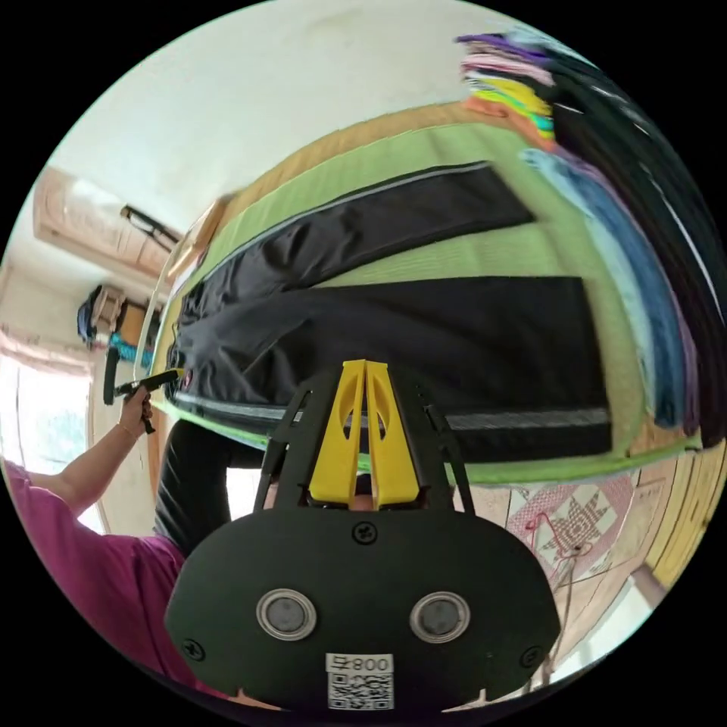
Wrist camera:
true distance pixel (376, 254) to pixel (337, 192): 25.0 centimeters
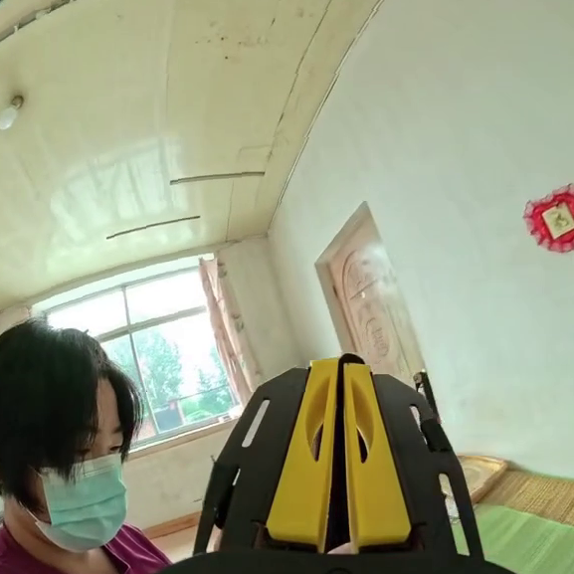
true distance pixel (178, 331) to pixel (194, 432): 129.9 centimeters
